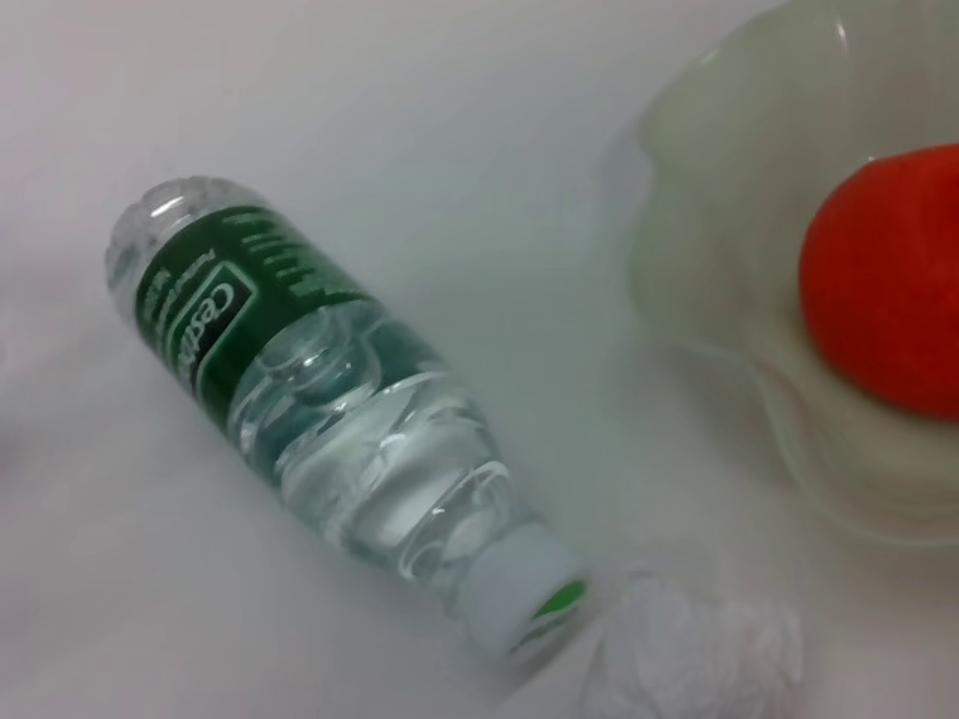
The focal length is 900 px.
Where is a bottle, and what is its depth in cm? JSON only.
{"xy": [331, 397], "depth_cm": 23.0}
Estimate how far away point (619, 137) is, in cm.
35.1
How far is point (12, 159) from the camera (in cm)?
38.6
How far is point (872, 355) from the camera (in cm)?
25.0
